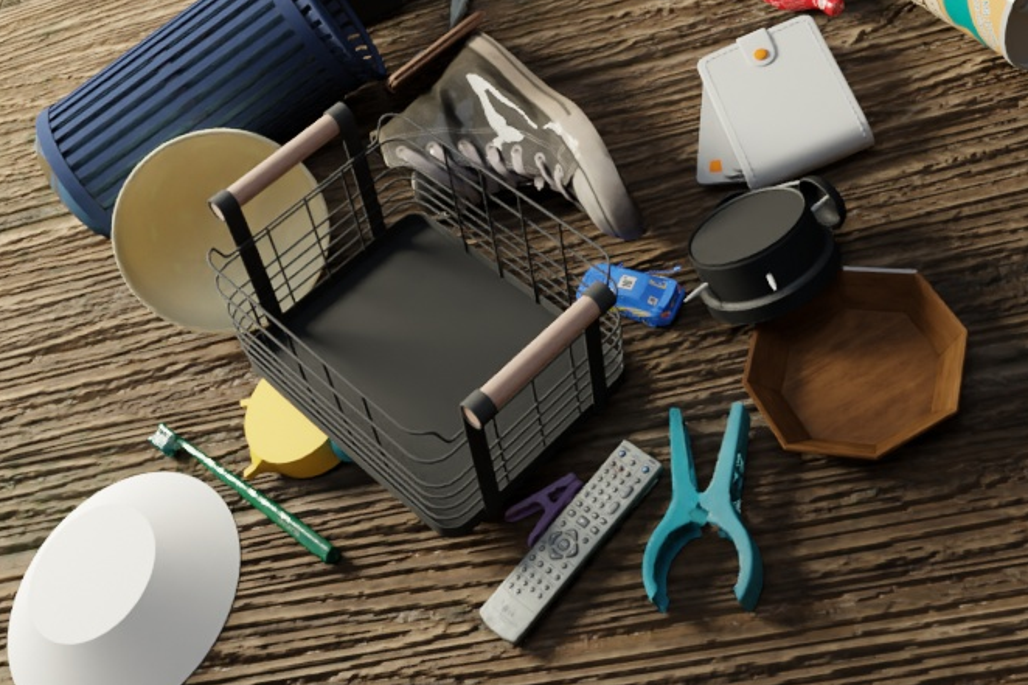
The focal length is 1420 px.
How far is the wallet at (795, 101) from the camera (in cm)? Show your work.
Opposite edges: (695, 176), (860, 105)
Real size across the view ≈ 12.2 cm
Size in pixels = √((860 - 695)² + (176 - 105)²) = 180 px
Depth = focal length × real size / size in pixels = 1420 × 12.2 / 180 = 96.2 cm
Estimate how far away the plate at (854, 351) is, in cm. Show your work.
Opposite edges: (746, 362), (965, 362)
Real size across the view ≈ 12.8 cm
Size in pixels = 965 - 746 = 219 px
Depth = focal length × real size / size in pixels = 1420 × 12.8 / 219 = 83.0 cm
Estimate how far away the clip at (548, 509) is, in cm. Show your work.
Opposite edges: (582, 480), (525, 543)
Real size across the view ≈ 5.1 cm
Size in pixels = √((582 - 525)² + (543 - 480)²) = 85 px
Depth = focal length × real size / size in pixels = 1420 × 5.1 / 85 = 85.2 cm
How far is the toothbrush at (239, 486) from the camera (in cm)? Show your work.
Opposite edges: (154, 432), (338, 561)
Real size across the view ≈ 14.9 cm
Size in pixels = √((338 - 154)² + (561 - 432)²) = 225 px
Depth = focal length × real size / size in pixels = 1420 × 14.9 / 225 = 94.0 cm
